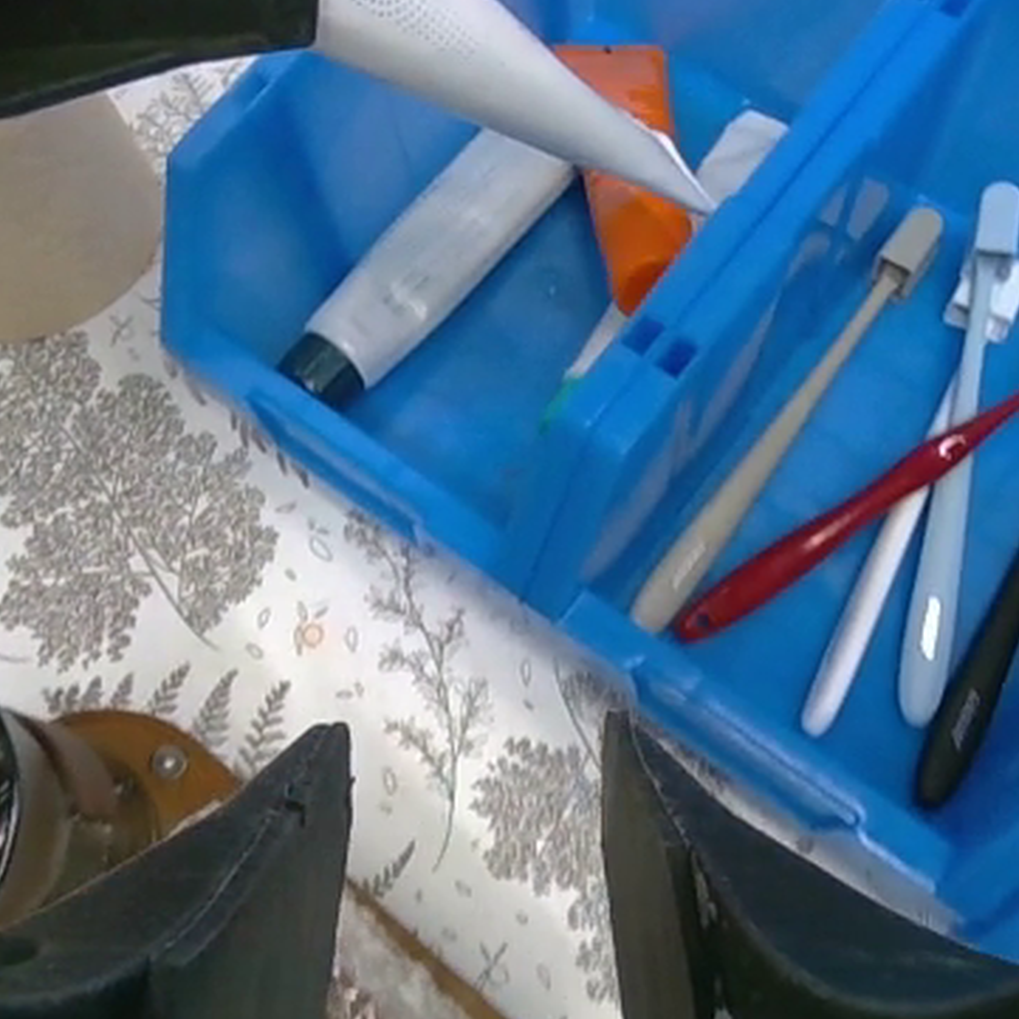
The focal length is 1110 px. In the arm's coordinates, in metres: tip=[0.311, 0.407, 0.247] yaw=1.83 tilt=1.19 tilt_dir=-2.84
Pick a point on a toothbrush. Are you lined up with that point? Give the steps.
Toothbrush: pixel (924, 664)
Where the gripper would land if lowered straight down: (550, 876)
Gap right in the image ≈ 0.121 m
Gap up in the image ≈ 0.064 m
Image right, in the arm's axes = (cos(yaw), sin(yaw)) = (cos(1.83), sin(1.83)) = (-0.256, 0.967)
Image up, in the arm's axes = (-sin(yaw), cos(yaw)) = (-0.967, -0.256)
Move = gap right × image right + gap up × image up = 0.121 × (-0.256, 0.967) + 0.064 × (-0.967, -0.256) = (-0.093, 0.101) m
Target = tip + move = (0.311, 0.407) + (-0.093, 0.101) = (0.218, 0.508) m
Distance to move = √((-0.093)² + 0.101²) = 0.137 m
Lined up (within 0.02 m)? 0.137 ≥ 0.02, so no
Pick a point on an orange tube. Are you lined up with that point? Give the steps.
Orange tube: pixel (642, 232)
Where the gripper would land if lowered straight down: (550, 876)
Gap right in the image ≈ 0.036 m
Gap up in the image ≈ 0.196 m
Image right, in the arm's axes = (cos(yaw), sin(yaw)) = (cos(1.83), sin(1.83)) = (-0.256, 0.967)
Image up, in the arm's axes = (-sin(yaw), cos(yaw)) = (-0.967, -0.256)
Move = gap right × image right + gap up × image up = 0.036 × (-0.256, 0.967) + 0.196 × (-0.967, -0.256) = (-0.199, -0.015) m
Target = tip + move = (0.311, 0.407) + (-0.199, -0.015) = (0.112, 0.392) m
Distance to move = √((-0.199)² + (-0.015)²) = 0.200 m
Lined up (within 0.02 m)? 0.200 ≥ 0.02, so no
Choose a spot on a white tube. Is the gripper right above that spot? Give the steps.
White tube: pixel (441, 246)
Where the gripper would land if lowered straight down: (550, 876)
Gap right in the image ≈ -0.035 m
Gap up in the image ≈ 0.219 m
Image right, in the arm's axes = (cos(yaw), sin(yaw)) = (cos(1.83), sin(1.83)) = (-0.256, 0.967)
Image up, in the arm's axes = (-sin(yaw), cos(yaw)) = (-0.967, -0.256)
Move = gap right × image right + gap up × image up = -0.035 × (-0.256, 0.967) + 0.219 × (-0.967, -0.256) = (-0.203, -0.090) m
Target = tip + move = (0.311, 0.407) + (-0.203, -0.090) = (0.108, 0.317) m
Distance to move = √((-0.203)² + (-0.090)²) = 0.222 m
Lined up (within 0.02 m)? 0.222 ≥ 0.02, so no
